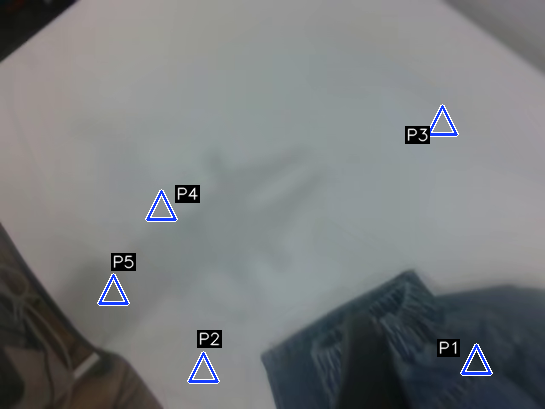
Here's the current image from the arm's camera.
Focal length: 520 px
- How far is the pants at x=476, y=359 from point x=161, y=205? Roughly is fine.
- ~375 millimeters
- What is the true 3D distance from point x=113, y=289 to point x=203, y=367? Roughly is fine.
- ~137 millimeters
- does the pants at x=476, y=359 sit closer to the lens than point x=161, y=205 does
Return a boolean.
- true
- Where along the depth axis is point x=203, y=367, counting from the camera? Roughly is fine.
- ~550 millimeters
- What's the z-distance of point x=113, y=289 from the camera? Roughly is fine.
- ~591 millimeters
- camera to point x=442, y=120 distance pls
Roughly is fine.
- ~595 millimeters
